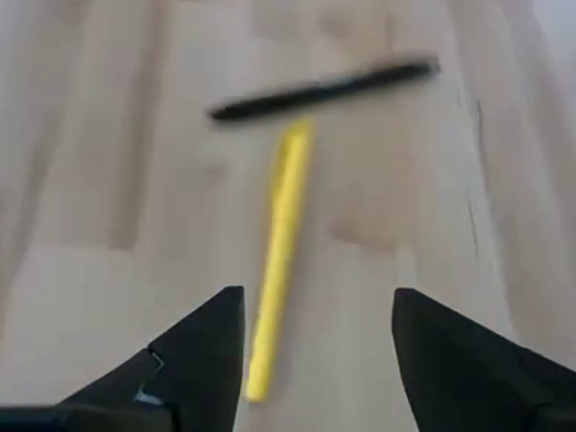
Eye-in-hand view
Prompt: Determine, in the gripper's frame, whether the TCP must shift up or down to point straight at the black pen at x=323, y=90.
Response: Up

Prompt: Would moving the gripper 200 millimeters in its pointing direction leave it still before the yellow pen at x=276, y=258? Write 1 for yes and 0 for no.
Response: 0

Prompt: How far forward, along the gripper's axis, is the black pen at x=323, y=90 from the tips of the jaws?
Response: About 17.4 centimeters

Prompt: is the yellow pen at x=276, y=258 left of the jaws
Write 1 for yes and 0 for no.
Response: 1

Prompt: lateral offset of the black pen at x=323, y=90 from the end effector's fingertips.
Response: 1.5 centimeters to the right

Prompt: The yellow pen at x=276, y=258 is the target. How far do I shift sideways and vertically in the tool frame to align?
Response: 1.1 centimeters to the left; 3.0 centimeters down

